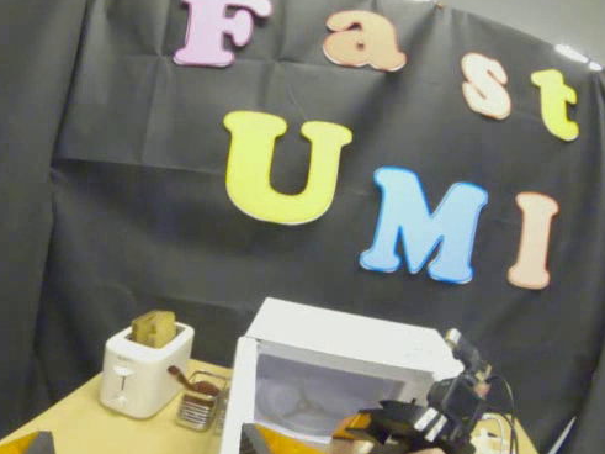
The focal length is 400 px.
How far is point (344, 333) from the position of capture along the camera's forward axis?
0.780 m

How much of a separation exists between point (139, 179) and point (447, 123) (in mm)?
984

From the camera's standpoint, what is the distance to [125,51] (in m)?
1.080

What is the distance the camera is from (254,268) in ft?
3.671

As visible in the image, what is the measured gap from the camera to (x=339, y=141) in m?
1.140

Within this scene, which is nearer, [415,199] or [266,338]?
[266,338]

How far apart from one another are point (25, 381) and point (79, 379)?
193mm

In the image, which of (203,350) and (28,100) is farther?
(203,350)

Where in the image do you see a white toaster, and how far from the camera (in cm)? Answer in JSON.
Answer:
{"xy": [144, 369], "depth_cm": 65.6}

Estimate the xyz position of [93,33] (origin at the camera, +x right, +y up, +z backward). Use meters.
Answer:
(-0.613, 0.760, -1.034)

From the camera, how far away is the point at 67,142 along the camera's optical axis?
3.319 feet

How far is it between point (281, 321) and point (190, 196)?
0.517 metres

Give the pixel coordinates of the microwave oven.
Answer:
(332, 369)

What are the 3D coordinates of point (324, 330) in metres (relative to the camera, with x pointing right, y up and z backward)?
(0.054, -0.231, -0.782)

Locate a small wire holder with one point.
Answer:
(201, 406)

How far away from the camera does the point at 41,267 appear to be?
0.950 metres

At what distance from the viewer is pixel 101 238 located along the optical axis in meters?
1.042

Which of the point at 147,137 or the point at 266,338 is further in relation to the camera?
the point at 147,137

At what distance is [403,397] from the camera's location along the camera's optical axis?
64.7 centimetres

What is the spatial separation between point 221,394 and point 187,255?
0.503 meters
